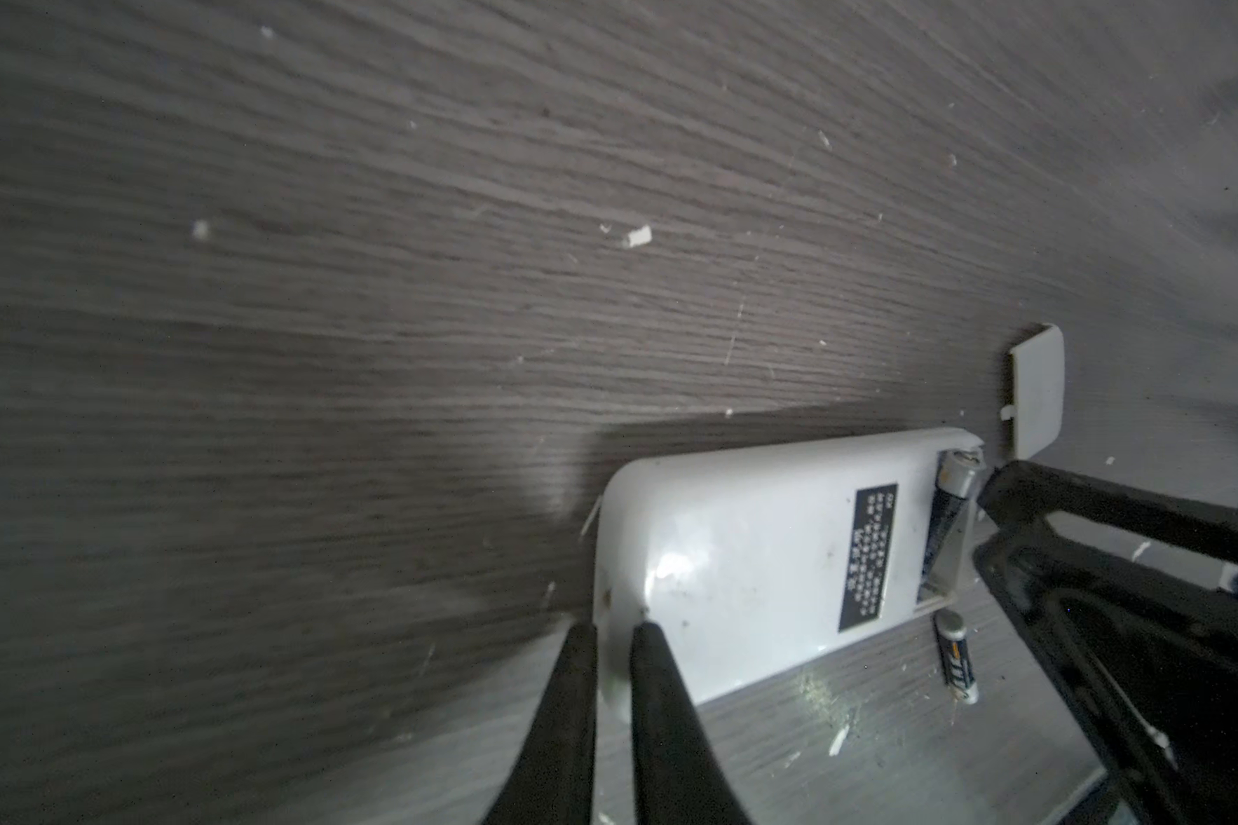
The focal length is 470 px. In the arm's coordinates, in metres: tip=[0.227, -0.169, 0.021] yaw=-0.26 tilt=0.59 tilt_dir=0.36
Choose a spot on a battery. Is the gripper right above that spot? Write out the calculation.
Battery: pixel (950, 630)
Where the gripper would land: (605, 657)
Error right in the picture ≈ 0.156 m
Error up in the picture ≈ -0.051 m, after correcting for the viewing angle (in raw pixels, the point is above the landing spot)
Picture right, in the arm's axes = (cos(yaw), sin(yaw)) = (cos(-0.26), sin(-0.26)) = (0.966, -0.257)
Picture up, in the arm's axes = (-sin(yaw), cos(yaw)) = (0.257, 0.966)
Move = error right × picture right + error up × picture up = 0.156 × (0.966, -0.257) + (-0.051) × (0.257, 0.966) = (0.138, -0.089) m
Target = tip + move = (0.227, -0.169) + (0.138, -0.089) = (0.365, -0.258) m
Distance to move = √(0.138² + (-0.089)²) = 0.164 m
Lined up (within 0.02 m)? 0.164 ≥ 0.02, so no
